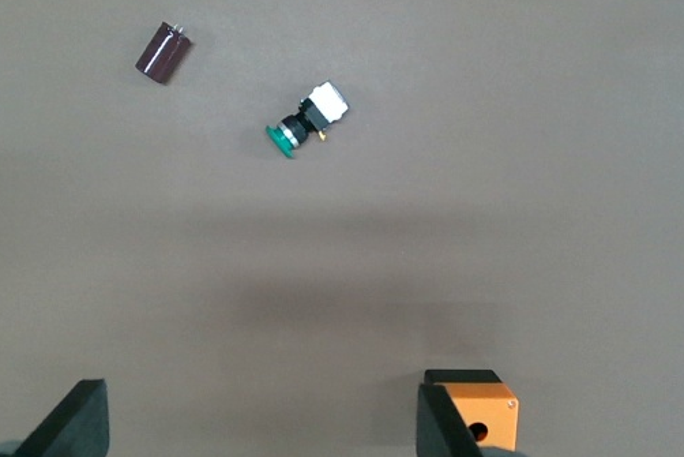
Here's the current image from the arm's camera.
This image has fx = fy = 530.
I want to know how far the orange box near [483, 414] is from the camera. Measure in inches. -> I'd estimate 19.8 inches.
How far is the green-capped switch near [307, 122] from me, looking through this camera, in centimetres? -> 50.6 centimetres or so.
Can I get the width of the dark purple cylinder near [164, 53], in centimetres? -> 3.4 centimetres or so.
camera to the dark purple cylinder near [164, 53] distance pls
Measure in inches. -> About 19.5 inches from the camera.
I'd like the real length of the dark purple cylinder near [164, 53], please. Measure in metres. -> My estimate is 0.055 metres.
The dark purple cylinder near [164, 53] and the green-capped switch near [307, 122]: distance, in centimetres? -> Around 14.9 centimetres, point to point.
